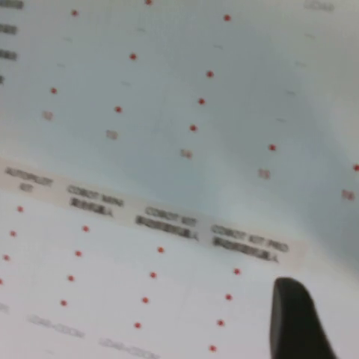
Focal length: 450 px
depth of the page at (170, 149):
0.165 meters.
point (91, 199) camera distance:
0.174 meters.
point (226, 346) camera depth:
0.166 meters.
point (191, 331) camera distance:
0.169 meters.
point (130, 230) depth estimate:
0.171 meters.
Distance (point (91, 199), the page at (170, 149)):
0.037 meters.
